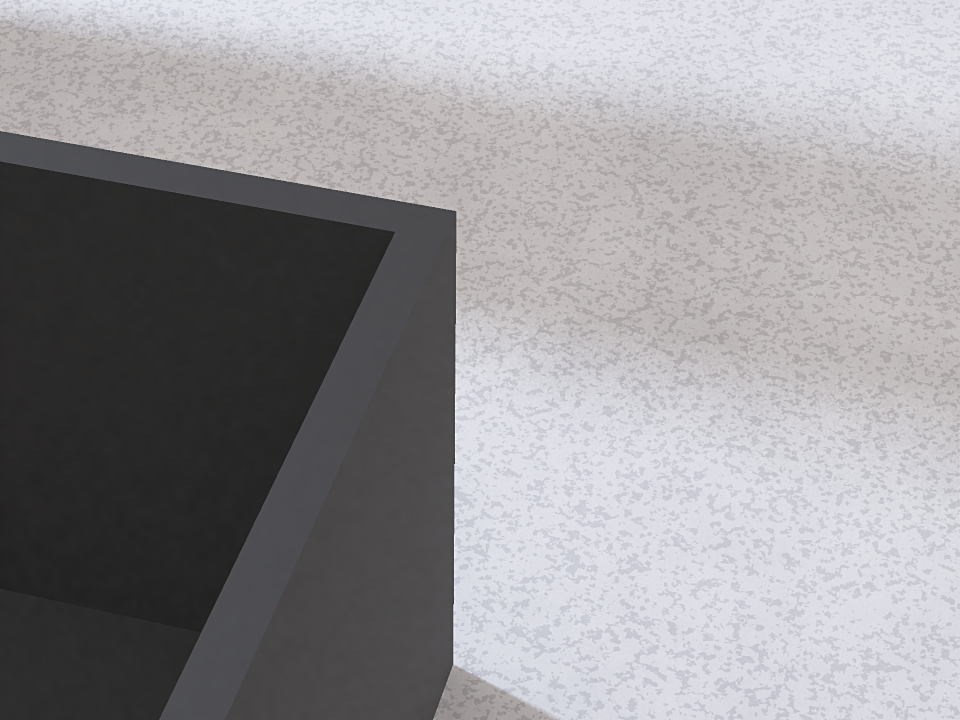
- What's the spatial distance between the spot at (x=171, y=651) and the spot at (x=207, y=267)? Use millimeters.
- About 102 mm.
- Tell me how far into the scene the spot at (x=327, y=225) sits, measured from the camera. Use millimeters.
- About 376 mm.
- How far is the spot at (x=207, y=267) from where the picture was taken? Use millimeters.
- About 390 mm.
